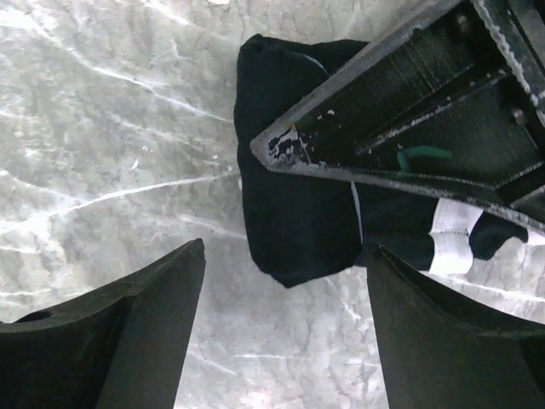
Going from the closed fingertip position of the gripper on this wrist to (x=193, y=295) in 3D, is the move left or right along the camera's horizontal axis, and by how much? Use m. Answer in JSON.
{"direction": "left", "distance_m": 0.033}

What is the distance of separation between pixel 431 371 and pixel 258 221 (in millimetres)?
87

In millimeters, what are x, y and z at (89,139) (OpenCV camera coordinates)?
(-72, -26, 150)

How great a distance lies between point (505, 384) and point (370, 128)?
80 millimetres

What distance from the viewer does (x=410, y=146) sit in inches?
4.42

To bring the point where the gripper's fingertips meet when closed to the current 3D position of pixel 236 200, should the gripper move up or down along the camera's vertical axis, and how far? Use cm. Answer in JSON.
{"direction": "up", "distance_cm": 2.0}

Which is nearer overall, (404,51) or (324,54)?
(404,51)

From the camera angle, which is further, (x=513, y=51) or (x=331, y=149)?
(x=331, y=149)

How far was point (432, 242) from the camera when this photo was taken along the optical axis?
164mm

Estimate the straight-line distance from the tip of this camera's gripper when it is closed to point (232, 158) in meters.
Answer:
0.045

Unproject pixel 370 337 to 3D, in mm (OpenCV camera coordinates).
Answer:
(61, 83, 225)

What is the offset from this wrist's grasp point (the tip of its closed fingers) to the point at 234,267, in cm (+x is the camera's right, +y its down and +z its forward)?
(-2.3, 1.3, 3.8)

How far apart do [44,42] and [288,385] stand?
0.217 metres

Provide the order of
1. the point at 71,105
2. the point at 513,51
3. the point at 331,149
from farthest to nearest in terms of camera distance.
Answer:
the point at 71,105, the point at 331,149, the point at 513,51

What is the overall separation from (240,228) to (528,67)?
0.424 ft

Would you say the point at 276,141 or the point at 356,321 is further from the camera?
the point at 356,321

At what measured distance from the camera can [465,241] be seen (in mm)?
165

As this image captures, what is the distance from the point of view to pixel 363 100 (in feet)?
0.360

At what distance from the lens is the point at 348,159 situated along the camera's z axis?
0.399ft

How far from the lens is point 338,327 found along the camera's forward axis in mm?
217

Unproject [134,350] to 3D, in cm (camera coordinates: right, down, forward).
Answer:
(-3.2, 3.4, 8.9)

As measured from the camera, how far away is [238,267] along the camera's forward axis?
0.187 meters

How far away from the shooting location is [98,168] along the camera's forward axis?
0.156 metres

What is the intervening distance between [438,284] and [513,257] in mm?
156

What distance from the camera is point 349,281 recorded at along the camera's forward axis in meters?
0.202

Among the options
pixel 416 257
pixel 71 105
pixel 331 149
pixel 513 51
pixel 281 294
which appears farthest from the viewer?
pixel 281 294

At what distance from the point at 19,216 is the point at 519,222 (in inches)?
7.42
